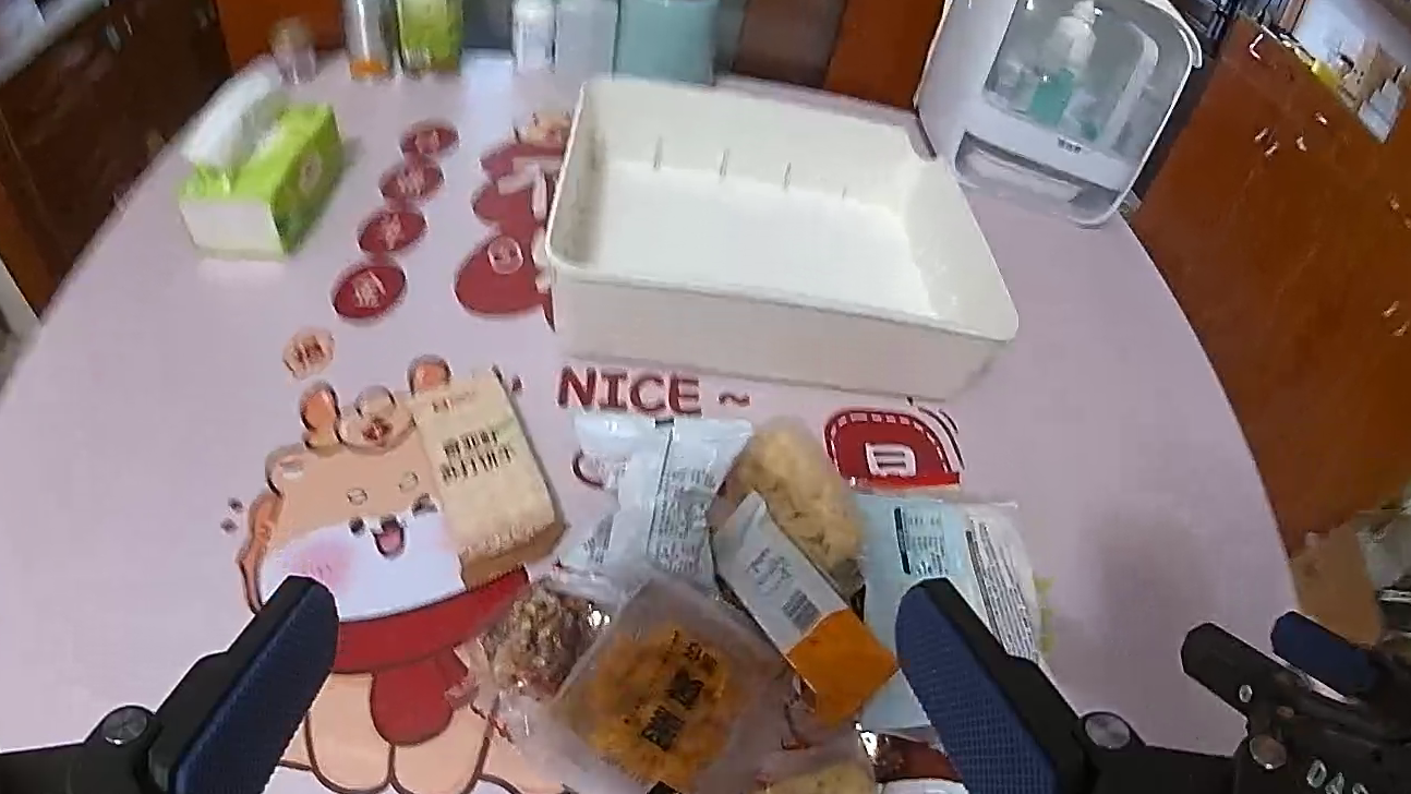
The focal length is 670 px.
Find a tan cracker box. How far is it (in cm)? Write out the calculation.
Pixel: (484, 477)
Edges: (435, 493), (536, 454)
Apparent size = √((536 - 435)² + (493 - 454)²) = 108 px
Real size ≈ 6.2 cm
Distance from the camera = focal length × real size / apparent size = 670 × 6.2 / 108 = 38.5 cm
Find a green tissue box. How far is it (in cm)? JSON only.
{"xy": [266, 180], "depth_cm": 44.4}
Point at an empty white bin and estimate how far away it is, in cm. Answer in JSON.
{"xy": [768, 224], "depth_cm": 55.6}
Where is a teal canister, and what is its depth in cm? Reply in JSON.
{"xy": [666, 22], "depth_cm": 59.3}
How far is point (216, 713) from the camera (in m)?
0.070
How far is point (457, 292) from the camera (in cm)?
47.6
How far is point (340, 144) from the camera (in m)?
0.538
